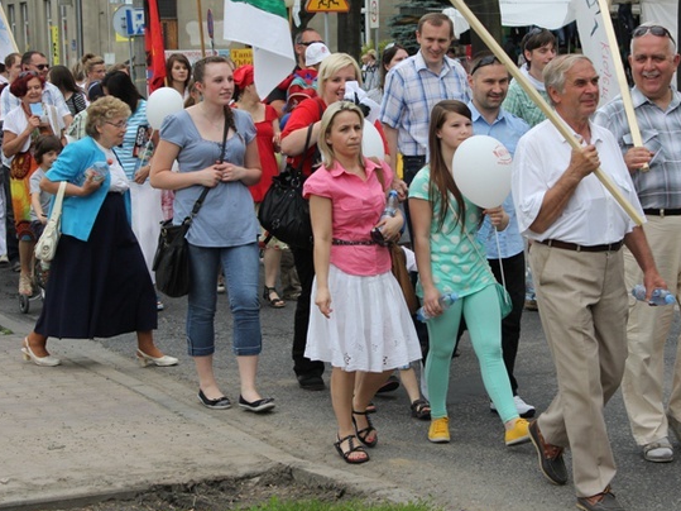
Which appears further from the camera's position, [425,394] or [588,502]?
[425,394]

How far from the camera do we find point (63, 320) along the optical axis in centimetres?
907

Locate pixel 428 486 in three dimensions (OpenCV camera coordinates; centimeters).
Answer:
(38, 100, 632)

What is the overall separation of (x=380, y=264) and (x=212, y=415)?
1405mm

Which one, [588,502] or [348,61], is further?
[348,61]

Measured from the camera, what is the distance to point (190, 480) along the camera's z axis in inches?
245

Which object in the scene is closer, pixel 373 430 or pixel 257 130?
pixel 373 430

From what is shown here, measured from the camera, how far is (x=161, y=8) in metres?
56.4

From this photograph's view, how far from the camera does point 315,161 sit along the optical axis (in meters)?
8.26

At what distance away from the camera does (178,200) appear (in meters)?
7.94

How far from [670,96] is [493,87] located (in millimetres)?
1185

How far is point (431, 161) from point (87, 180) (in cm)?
281

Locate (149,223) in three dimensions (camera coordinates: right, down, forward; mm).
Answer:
(-1488, -252, 11369)

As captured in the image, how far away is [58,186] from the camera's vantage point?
9.17 m

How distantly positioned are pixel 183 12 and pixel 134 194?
45.8 m

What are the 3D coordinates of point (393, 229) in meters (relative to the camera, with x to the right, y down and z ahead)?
(0.26, -0.12, 6.99)

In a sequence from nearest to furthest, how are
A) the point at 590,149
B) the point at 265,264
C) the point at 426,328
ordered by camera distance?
the point at 590,149 → the point at 426,328 → the point at 265,264

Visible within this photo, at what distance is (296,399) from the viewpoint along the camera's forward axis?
8226 mm

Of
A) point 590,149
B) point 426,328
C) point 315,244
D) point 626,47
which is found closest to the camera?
point 590,149

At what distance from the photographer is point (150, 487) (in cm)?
614

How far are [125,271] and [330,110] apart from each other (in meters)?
2.63

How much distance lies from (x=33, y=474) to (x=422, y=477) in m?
1.70

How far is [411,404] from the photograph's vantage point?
7849mm
